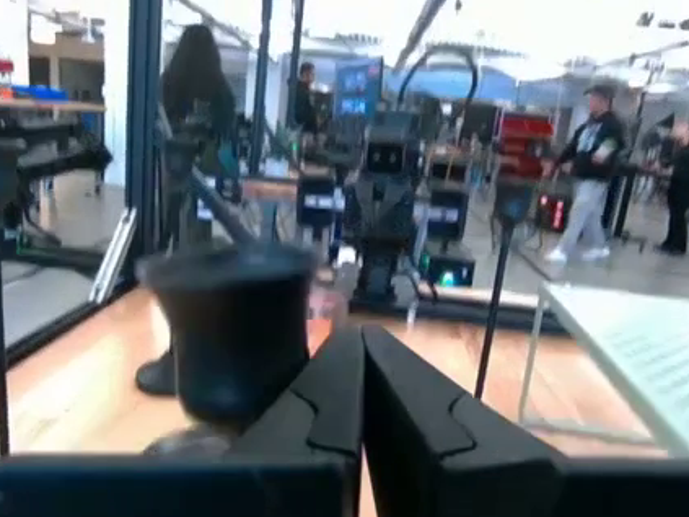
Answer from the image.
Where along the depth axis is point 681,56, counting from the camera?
429.0 centimetres.

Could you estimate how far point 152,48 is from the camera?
73.8 centimetres.

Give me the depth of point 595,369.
66.4 centimetres.

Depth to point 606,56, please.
431.5 centimetres.

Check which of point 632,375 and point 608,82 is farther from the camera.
Point 608,82.

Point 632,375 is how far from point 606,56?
474.8 centimetres.

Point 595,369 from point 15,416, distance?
62.9 centimetres.

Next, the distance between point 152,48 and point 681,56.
477.8 centimetres.

